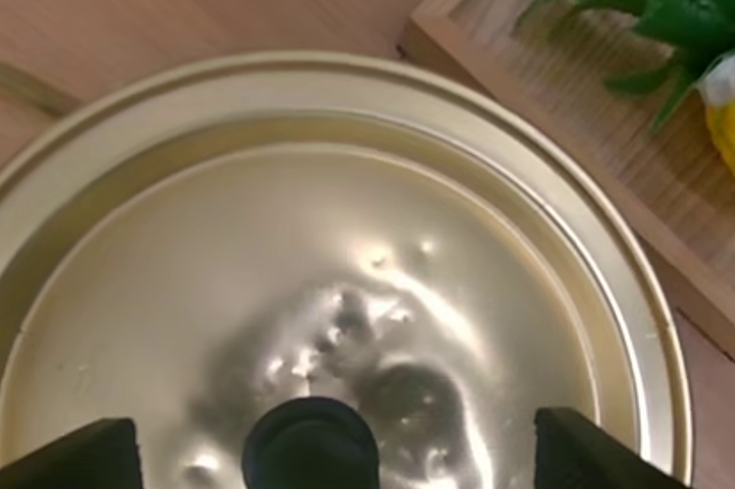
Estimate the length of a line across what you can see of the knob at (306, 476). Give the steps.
Real size ≈ 2.4 cm
Endpoints: (242, 476), (378, 476)
Size in pixels = 378 - 242 = 136 px
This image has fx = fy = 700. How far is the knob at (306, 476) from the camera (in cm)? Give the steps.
Depth = focal length · real size / size in pixels = 700 · 2.4 / 136 = 12.4 cm
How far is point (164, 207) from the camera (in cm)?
14.5
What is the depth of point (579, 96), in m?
0.225
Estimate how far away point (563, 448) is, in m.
0.107
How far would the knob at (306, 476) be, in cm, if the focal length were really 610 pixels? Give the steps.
Depth = focal length · real size / size in pixels = 610 · 2.4 / 136 = 10.8 cm
